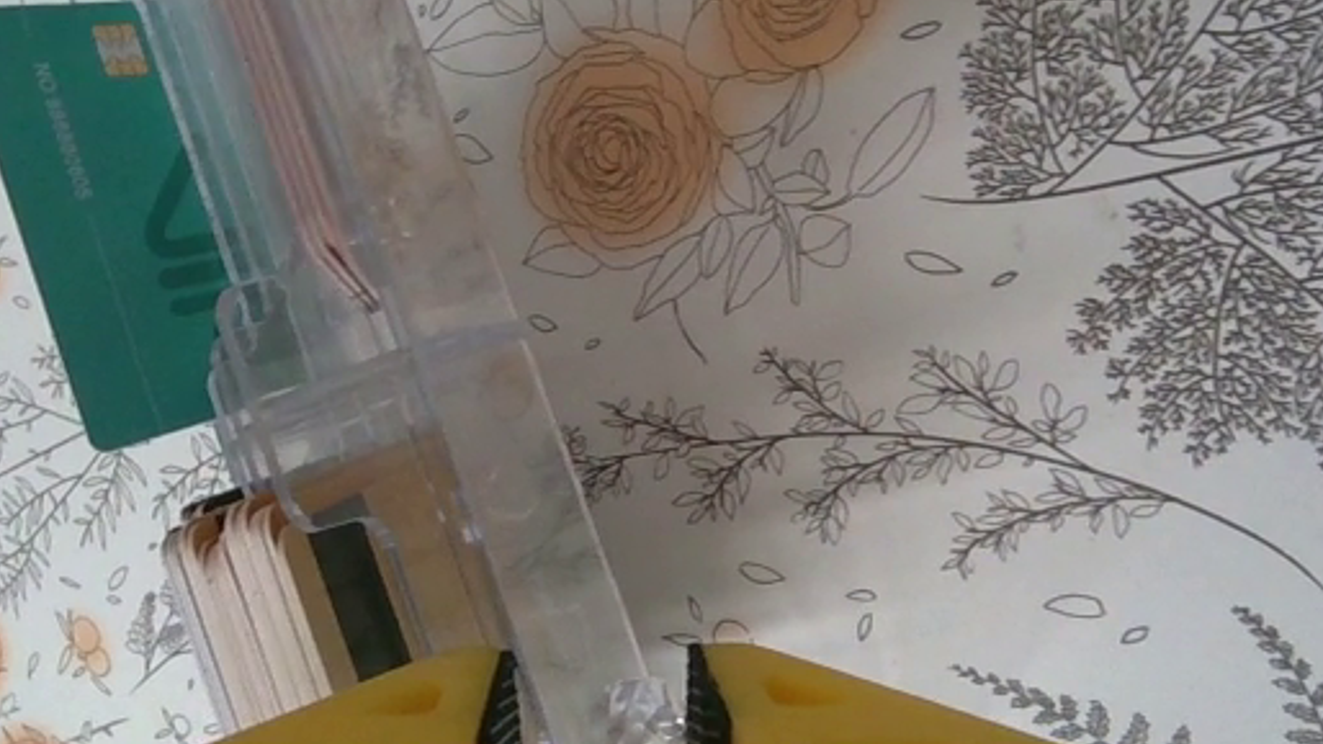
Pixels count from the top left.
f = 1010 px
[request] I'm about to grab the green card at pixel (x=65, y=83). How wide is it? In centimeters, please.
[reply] ~3.3 centimeters.
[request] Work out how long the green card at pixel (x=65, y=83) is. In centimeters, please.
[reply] ~8.3 centimeters.
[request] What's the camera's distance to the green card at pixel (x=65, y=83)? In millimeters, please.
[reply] ~186 millimeters.
